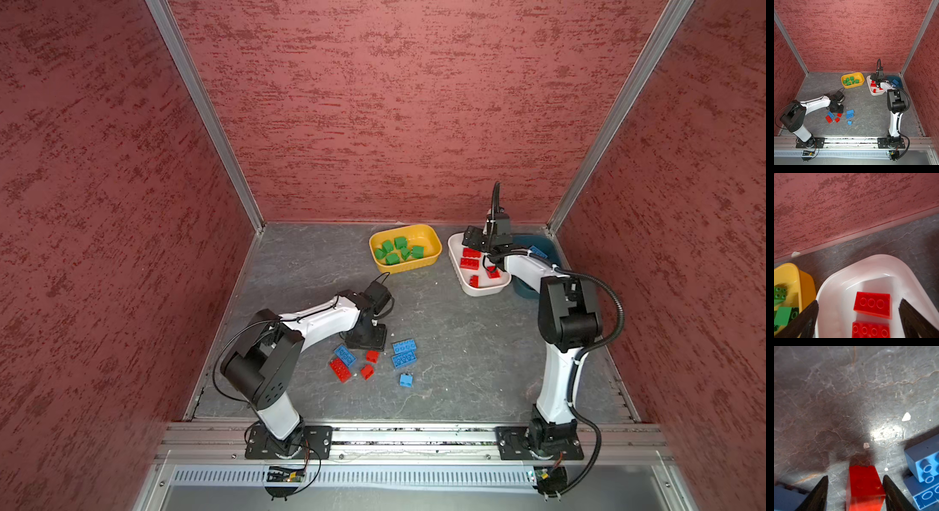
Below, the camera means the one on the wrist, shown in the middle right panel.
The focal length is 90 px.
With respect to the gripper tips, the lateral displacement of the white container @ (912, 275) is 0.079 m right.
Seen from the wrist camera, the white container @ (912, 275) sits off the gripper axis vertically, at 0.003 m up.
Along where the gripper points, the separation between its tips and the white container @ (912, 275) is 0.039 m.
